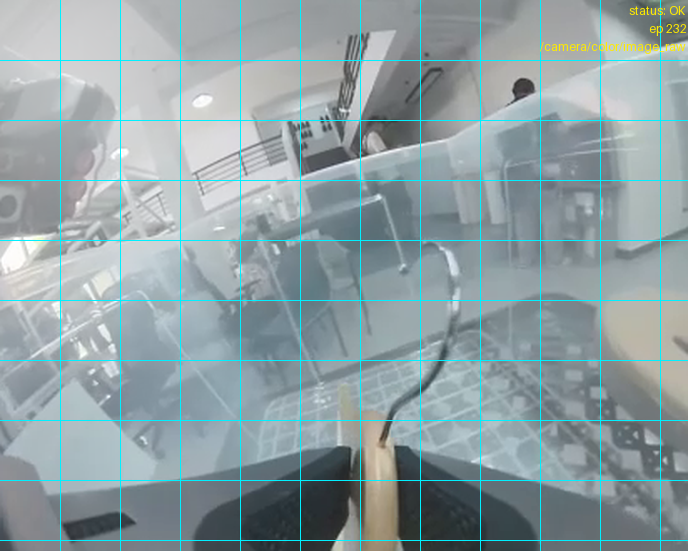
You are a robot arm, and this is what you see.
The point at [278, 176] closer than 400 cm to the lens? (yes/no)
No.
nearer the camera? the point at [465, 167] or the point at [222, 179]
point at [465, 167]
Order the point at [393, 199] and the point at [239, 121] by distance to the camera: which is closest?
point at [393, 199]
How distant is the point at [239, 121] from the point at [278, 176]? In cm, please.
219.3
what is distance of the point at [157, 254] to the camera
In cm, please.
30.9
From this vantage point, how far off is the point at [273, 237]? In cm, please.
33.9
